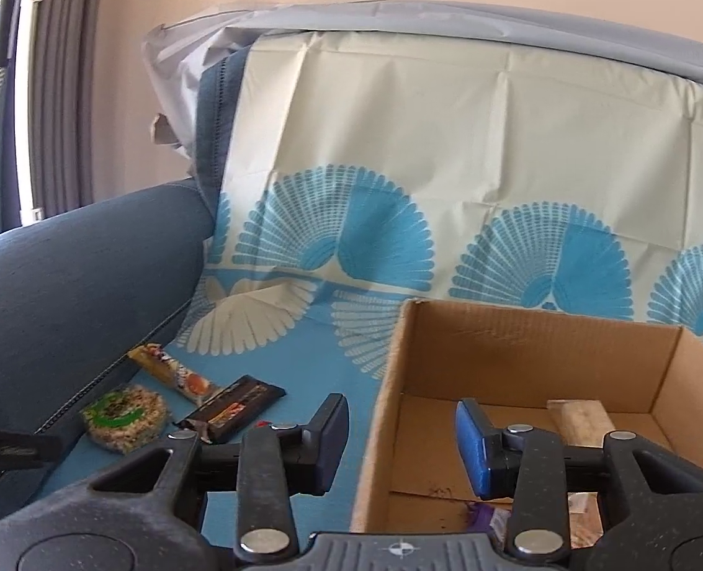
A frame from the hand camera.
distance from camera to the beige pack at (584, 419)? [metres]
0.348 meters
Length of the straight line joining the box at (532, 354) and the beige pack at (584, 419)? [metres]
0.079 meters
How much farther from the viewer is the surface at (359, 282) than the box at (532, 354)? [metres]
0.208 meters
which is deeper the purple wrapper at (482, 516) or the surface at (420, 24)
the surface at (420, 24)
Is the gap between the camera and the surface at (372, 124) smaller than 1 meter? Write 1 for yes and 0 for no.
1
